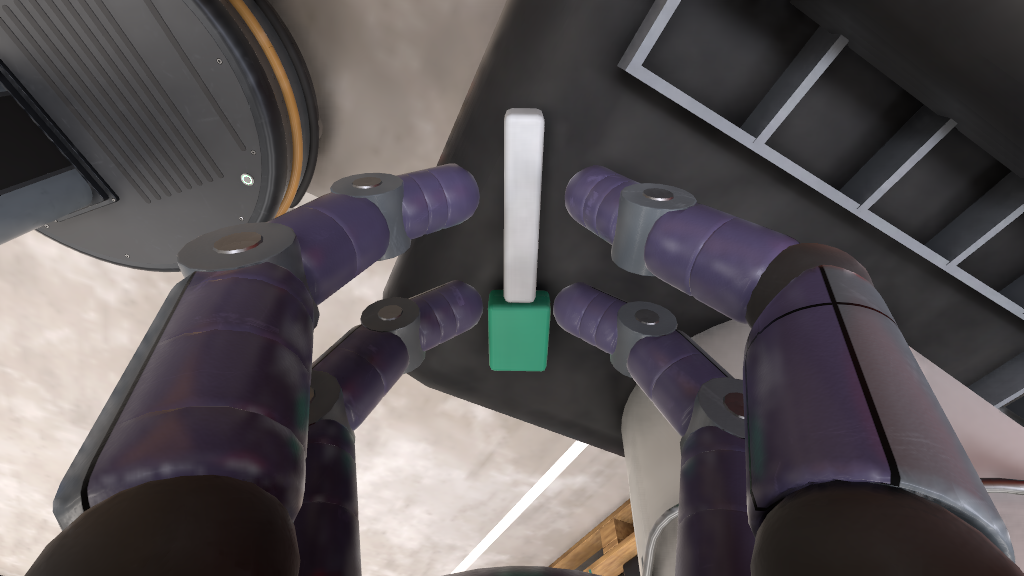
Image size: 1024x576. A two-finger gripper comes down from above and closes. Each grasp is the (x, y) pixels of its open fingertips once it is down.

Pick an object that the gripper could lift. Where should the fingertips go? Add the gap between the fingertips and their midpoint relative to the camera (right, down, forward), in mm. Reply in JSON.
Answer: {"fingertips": [[484, 251], [559, 252]], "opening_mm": 37, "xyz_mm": [5, -18, 211]}

